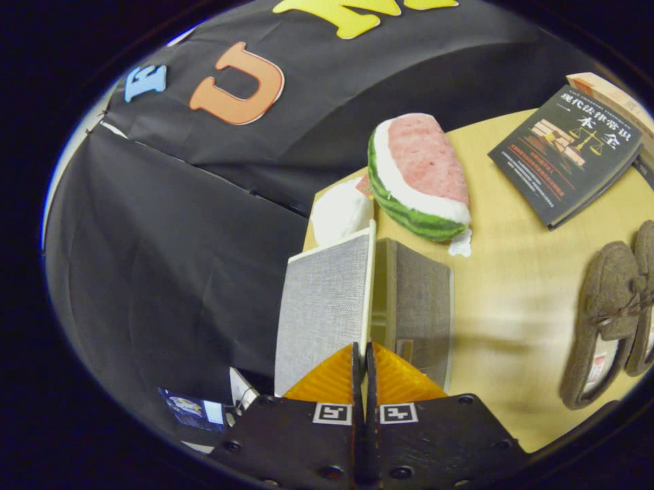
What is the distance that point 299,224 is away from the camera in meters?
1.085

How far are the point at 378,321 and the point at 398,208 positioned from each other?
19.4cm

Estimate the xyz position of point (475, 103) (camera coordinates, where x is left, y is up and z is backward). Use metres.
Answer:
(-0.346, 0.425, -0.340)

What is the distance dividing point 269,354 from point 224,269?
55.0 centimetres

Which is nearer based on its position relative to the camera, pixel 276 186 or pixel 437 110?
pixel 437 110

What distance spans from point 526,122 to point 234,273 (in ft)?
3.627

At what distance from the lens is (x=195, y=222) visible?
0.804 metres

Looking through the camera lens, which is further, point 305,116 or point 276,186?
point 276,186

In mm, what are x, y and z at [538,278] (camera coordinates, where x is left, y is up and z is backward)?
(-277, -51, -186)

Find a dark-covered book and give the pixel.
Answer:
[565, 153]

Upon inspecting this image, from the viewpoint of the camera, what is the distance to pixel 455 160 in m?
0.286

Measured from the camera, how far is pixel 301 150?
67.2cm

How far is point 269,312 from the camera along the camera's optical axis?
3.296 ft

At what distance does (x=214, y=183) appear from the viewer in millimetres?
841

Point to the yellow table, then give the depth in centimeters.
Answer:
[514, 299], 20.5 centimeters

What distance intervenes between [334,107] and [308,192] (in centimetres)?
45.9

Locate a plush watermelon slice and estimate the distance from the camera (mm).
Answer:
(419, 179), 274 mm

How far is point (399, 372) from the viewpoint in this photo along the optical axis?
0.310 ft

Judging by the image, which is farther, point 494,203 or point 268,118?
point 268,118

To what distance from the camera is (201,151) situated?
27.56 inches
